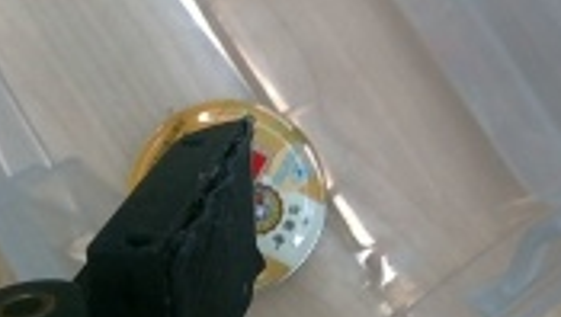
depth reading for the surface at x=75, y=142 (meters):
0.276
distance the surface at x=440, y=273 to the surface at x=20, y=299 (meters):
0.221
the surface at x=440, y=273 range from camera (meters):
0.273
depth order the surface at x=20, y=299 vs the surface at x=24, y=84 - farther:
surface at x=24, y=84
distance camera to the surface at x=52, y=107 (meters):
0.279
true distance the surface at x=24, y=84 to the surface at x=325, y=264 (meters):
0.133
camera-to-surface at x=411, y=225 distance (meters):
0.275
